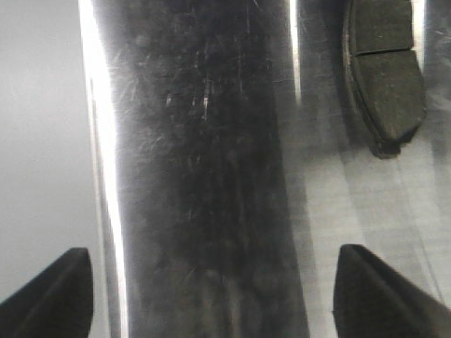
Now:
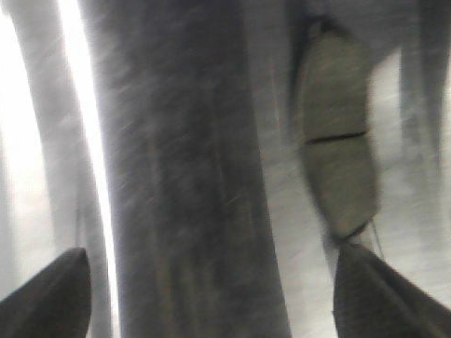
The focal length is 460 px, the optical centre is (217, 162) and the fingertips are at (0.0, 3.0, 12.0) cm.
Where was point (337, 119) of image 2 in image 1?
[383, 35]
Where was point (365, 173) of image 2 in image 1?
[413, 82]
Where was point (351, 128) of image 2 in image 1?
[396, 44]
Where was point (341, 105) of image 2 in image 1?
[387, 23]
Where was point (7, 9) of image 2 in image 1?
out of view
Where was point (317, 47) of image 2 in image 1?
out of view
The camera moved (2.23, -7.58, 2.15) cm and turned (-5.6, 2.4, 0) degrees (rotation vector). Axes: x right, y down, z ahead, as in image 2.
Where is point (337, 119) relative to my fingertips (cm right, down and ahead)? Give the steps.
Match in image 1: (383, 35)
Lens distortion: small
With the camera's turn undone = (383, 35) rotated by (5.6, -2.4, 0) degrees = (366, -13)
Parallax in y = -13 - 119 = -132 px
Pixels from centre = -13 - 162 = -175 px
Depth = (focal length × move down - pixels from centre × move ahead) / parallax = (460 × (-7.58) - (-175) × 2.15) / (-132) = (-3486.8 - (-376.25)) / (-132) = -3110.55 / (-132) = 23.6 cm
Right of the camera = (x - centre x) × depth / focal length = (337 - 217) × 23.6 / 460 = 6.2 cm
Down from the camera = (y - centre y) × depth / focal length = (119 - 162) × 23.6 / 460 = -2.2 cm
Offset = (right, down, depth) - fingertips = (6.2, -2.2, 23.6) - (0.0, 3.0, 12.0) = (6.2, -5.2, 11.6) cm
Is that point where the fingertips would close? no
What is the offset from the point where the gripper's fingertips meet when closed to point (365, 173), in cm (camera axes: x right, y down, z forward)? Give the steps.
Match in image 1: (413, 82)
Lens distortion: small
With the camera's turn undone = (413, 82) rotated by (5.6, -2.4, 0) degrees = (395, 37)
Parallax in y = 37 - 173 = -136 px
Pixels from centre = 37 - 162 = -125 px
Depth = (focal length × move down - pixels from centre × move ahead) / parallax = (460 × (-7.58) - (-125) × 2.15) / (-136) = (-3486.8 - (-268.75)) / (-136) = -3218.05 / (-136) = 23.7 cm
Right of the camera = (x - centre x) × depth / focal length = (365 - 217) × 23.7 / 460 = 7.6 cm
Down from the camera = (y - centre y) × depth / focal length = (173 - 162) × 23.7 / 460 = 0.6 cm
Offset = (right, down, depth) - fingertips = (7.6, 0.6, 23.7) - (0.0, 3.0, 12.0) = (7.6, -2.4, 11.7) cm
Is that point where the fingertips would close? no
